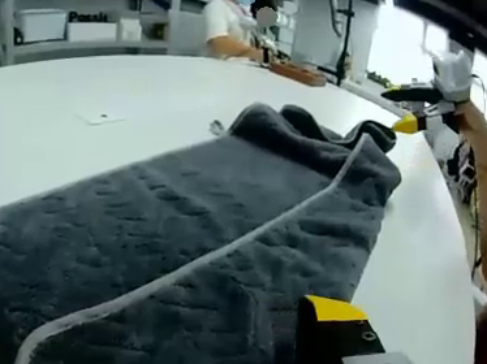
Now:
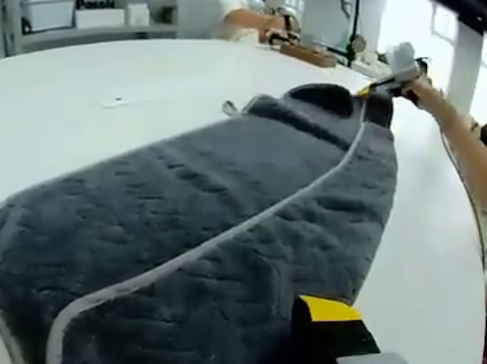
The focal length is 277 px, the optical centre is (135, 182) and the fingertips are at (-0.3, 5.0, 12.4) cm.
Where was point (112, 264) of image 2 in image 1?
[86, 287]
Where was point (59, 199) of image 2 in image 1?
[37, 217]
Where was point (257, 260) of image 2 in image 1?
[235, 288]
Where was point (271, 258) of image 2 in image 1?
[249, 285]
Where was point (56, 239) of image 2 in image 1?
[32, 259]
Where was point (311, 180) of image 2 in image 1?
[297, 203]
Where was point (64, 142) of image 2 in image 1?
[47, 157]
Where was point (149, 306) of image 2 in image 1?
[119, 333]
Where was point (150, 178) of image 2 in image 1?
[131, 198]
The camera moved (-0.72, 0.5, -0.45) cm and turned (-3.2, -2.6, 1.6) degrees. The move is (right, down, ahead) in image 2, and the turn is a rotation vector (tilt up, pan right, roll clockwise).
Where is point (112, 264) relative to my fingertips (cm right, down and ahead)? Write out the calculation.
Same point in image 1: (86, 287)
Lens distortion: too large to triangulate
Depth by eye: about 15.6 cm
Right of the camera: about -1.4 cm
Down from the camera: about 4.8 cm
Offset = (right, down, depth) - fingertips = (-1.4, 4.8, 15.6) - (-0.3, 5.0, 12.4) = (-1.1, -0.2, 3.2) cm
Is that point where the fingertips would close? no
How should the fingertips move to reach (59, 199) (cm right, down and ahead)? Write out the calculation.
Same point in image 1: (37, 217)
Lens distortion: small
With the camera's turn undone = (37, 217) rotated by (3.2, 2.6, -1.6) degrees = (52, 203)
Disparity in x = 52 - 59 = -7 px, too small to triangulate
Depth by eye: about 20.3 cm
Right of the camera: about -5.8 cm
Down from the camera: about 1.3 cm
Offset = (right, down, depth) - fingertips = (-5.8, 1.3, 20.3) - (-0.3, 5.0, 12.4) = (-5.5, -3.7, 7.9) cm
Is that point where the fingertips would close? no
